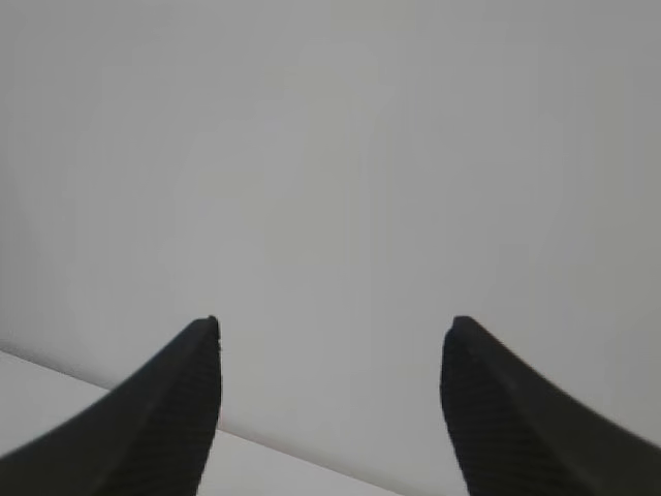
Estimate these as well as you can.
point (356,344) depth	608 mm.
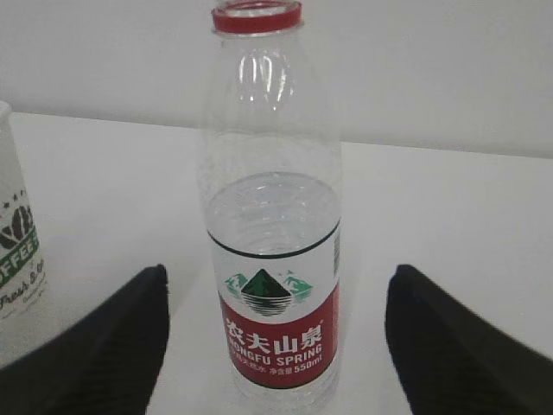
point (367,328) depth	287 mm.
